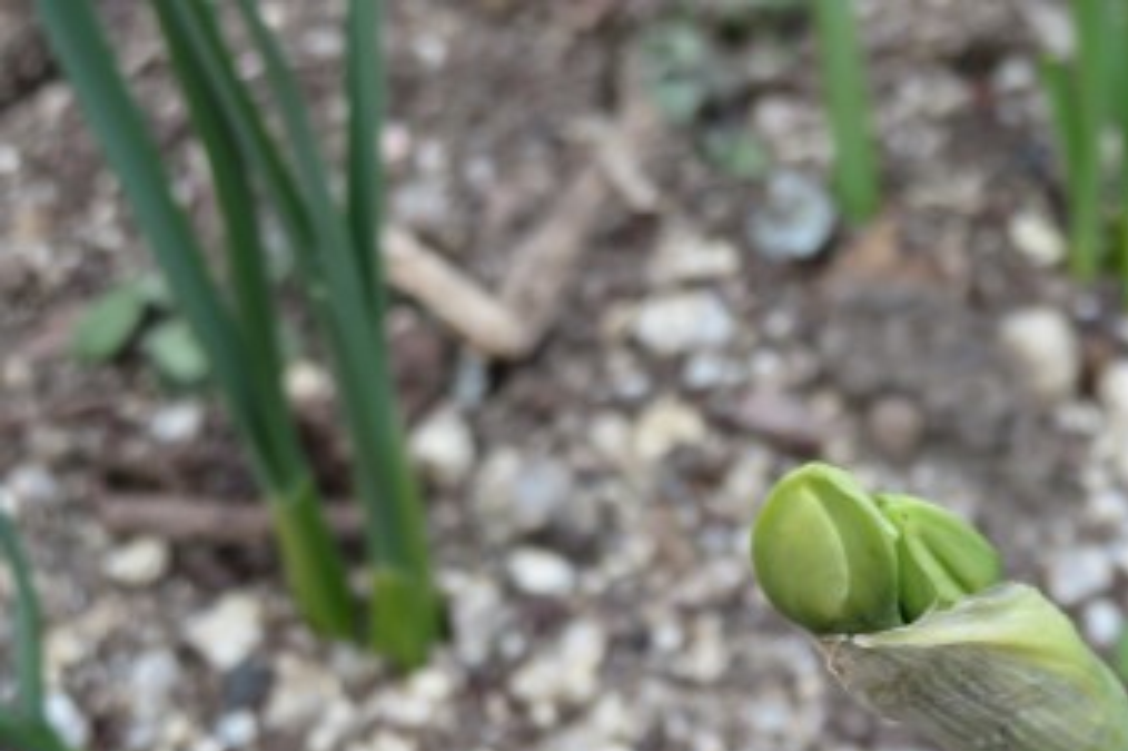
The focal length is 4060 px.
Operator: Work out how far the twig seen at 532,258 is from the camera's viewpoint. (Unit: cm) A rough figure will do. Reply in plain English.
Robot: The twig seen at 532,258 sits about 78 cm away.
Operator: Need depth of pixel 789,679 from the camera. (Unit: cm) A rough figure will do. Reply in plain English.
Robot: Roughly 73 cm.
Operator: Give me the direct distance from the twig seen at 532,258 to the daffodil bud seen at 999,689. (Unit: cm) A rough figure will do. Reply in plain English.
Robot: Somewhere around 32 cm.
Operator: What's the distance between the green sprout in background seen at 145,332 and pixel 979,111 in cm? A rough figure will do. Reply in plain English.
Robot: 17 cm or so.
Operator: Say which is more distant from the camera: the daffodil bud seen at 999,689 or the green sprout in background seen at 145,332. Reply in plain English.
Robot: Probably the green sprout in background.
